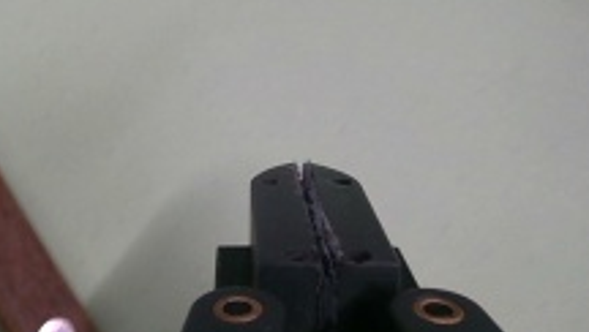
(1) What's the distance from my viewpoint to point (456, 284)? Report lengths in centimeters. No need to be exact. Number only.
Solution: 15
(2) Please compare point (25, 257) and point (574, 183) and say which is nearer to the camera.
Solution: point (25, 257)
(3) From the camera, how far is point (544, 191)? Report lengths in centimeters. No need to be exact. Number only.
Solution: 17
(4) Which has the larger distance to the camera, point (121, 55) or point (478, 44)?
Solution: point (478, 44)
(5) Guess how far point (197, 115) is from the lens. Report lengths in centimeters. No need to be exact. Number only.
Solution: 15
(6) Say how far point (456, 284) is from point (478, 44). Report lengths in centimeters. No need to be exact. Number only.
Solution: 9
